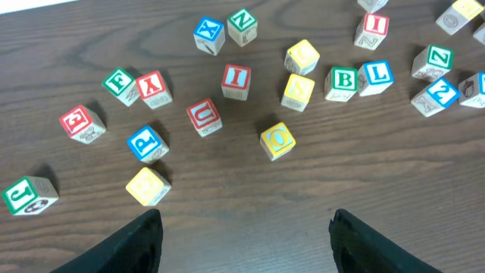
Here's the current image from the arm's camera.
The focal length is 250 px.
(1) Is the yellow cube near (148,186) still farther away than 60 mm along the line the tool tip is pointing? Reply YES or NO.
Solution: YES
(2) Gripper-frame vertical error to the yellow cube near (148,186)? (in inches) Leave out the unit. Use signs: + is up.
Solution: -3.5
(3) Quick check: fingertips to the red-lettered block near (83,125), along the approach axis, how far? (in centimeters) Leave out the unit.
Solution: 18.4
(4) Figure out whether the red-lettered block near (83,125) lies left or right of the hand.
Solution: left
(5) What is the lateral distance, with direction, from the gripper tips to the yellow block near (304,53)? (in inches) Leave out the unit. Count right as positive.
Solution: 2.9
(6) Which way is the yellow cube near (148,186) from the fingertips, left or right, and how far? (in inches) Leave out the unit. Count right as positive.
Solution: -3.9
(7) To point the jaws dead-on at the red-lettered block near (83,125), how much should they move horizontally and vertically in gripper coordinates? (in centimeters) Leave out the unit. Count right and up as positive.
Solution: [-18.2, -3.8]
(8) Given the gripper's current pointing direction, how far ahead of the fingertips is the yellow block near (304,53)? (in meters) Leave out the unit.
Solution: 0.243
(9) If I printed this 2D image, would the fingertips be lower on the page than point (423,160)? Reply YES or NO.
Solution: YES
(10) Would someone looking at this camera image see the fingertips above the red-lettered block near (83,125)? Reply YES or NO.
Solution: NO
